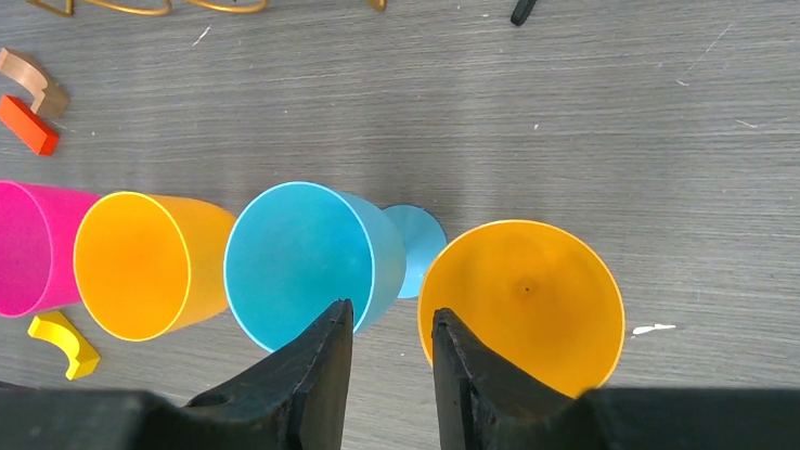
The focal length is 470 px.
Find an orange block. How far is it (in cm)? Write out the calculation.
Location: (15, 114)
Endpoints: (0, 99), (53, 150)
Apparent size = √((53 − 0)² + (150 − 99)²) = 74 px
True size ≈ 7.9 cm
Distance from the camera = focal length × true size ÷ apparent size = 470 × 7.9 ÷ 74 = 50.2 cm
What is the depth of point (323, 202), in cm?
24.5
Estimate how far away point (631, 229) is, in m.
0.326
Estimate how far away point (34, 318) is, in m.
0.490
